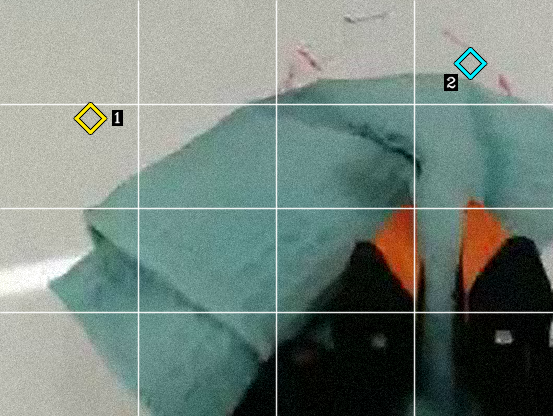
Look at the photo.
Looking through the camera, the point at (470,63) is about 239 mm away.
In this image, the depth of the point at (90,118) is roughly 283 mm.
